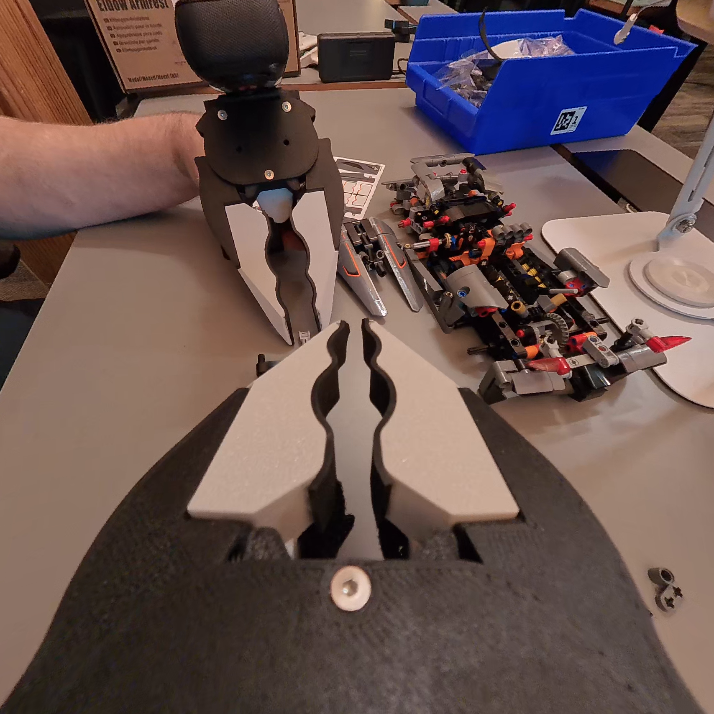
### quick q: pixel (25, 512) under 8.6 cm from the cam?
no

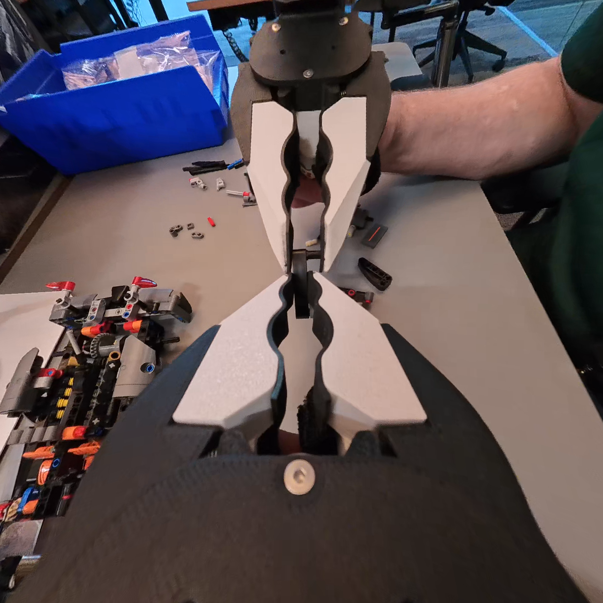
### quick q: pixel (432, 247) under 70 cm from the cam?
yes

